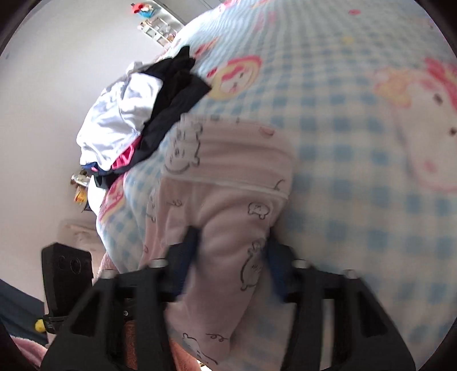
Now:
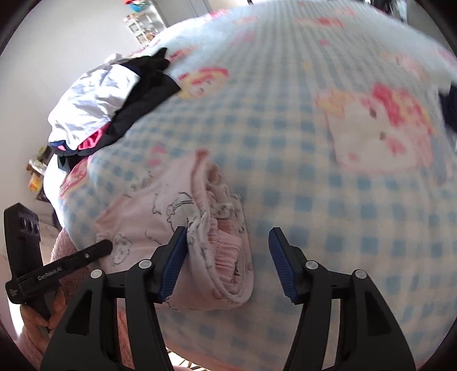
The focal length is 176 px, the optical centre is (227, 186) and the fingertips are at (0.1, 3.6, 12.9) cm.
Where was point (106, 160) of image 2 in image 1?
[140, 181]
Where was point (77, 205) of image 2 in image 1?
[116, 229]
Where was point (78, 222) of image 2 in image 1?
[119, 248]
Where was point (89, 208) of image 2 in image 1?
[129, 233]
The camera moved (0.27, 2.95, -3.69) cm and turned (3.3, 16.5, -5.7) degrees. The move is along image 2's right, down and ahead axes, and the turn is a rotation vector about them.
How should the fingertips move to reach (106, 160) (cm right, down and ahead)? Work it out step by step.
Same point in image 1: (140, 181)
Lens distortion: too large to triangulate
Estimated depth ≈ 23.1 cm
Right of the camera ≈ -19.4 cm
Down from the camera ≈ -4.1 cm
Offset = (right, down, depth) - fingertips = (-19.4, -4.1, 23.1) - (0.1, 3.6, 12.9) = (-19.5, -7.7, 10.2) cm
Between the fingers? no
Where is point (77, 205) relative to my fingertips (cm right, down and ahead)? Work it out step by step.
Same point in image 1: (116, 229)
Lens distortion: too large to triangulate
Estimated depth ≈ 20.2 cm
Right of the camera ≈ -23.6 cm
Down from the camera ≈ 2.9 cm
Offset = (right, down, depth) - fingertips = (-23.6, 2.9, 20.2) - (0.1, 3.6, 12.9) = (-23.7, -0.7, 7.3) cm
Between the fingers? no
